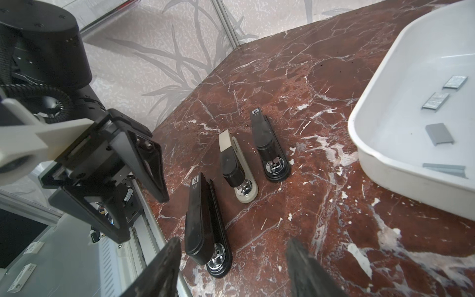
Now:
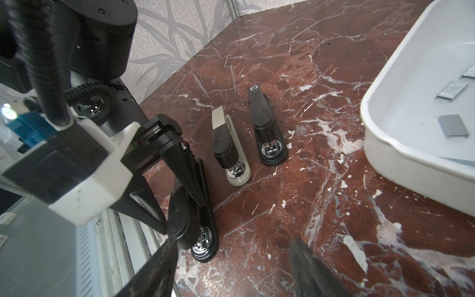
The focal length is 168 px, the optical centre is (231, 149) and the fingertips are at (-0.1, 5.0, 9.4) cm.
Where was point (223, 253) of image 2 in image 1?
[236, 268]
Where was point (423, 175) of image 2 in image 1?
[409, 182]
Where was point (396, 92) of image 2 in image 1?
[383, 106]
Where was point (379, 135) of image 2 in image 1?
[364, 149]
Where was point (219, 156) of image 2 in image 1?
[227, 176]
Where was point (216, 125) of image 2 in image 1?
[223, 148]
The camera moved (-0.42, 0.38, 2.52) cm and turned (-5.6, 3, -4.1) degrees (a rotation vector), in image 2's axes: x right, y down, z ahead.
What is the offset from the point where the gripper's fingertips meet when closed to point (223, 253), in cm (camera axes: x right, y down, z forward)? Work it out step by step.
In image 1: (236, 268)
Lens distortion: small
Without the rotation = (236, 268) rotated by (5.6, -3, 4.1) degrees = (220, 245)
Shift in y = 245 - 253 = -8 px, too small to triangulate
Estimated depth ≈ 19.5 cm
Right of the camera ≈ -0.9 cm
Down from the camera ≈ 11.4 cm
From the fingertips = (right, down, depth) - fingertips = (-0.9, 11.4, 19.5) - (-0.1, 5.0, 9.4) = (-0.8, 6.4, 10.1) cm
Would the fingertips close on that exact spot? no
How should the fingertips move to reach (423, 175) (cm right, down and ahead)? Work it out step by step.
In image 1: (409, 182)
Lens distortion: small
Without the rotation = (409, 182) rotated by (5.6, -3, 4.1) degrees = (387, 175)
Shift in x = 387 - 423 = -36 px
Pixels from centre = 387 - 231 = 156 px
Depth = (focal length * move right - pixels from centre * move ahead) / shift = (168 * (-0.42) - 156 * 2.52) / (-36) = (-70.56 - 393.12) / (-36) = -463.68 / (-36) = 12.9 cm
Right of the camera ≈ 14.9 cm
Down from the camera ≈ 1.9 cm
From the fingertips = (right, down, depth) - fingertips = (14.9, 1.9, 12.9) - (-0.1, 5.0, 9.4) = (15.0, -3.1, 3.5) cm
Would the fingertips close on that exact spot? no
